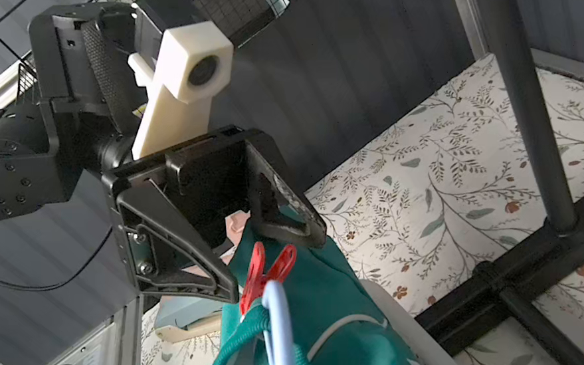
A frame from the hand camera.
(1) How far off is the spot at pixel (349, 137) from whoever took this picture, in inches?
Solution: approximately 30.5 in
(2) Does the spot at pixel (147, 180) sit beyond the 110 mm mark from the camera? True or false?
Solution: true
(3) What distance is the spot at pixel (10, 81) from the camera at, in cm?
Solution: approximately 61.0 cm
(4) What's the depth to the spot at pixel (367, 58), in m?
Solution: approximately 0.727 m
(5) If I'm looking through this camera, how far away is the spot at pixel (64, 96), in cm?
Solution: approximately 30.8 cm
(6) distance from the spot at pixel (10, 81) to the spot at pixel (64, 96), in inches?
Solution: approximately 15.0 in
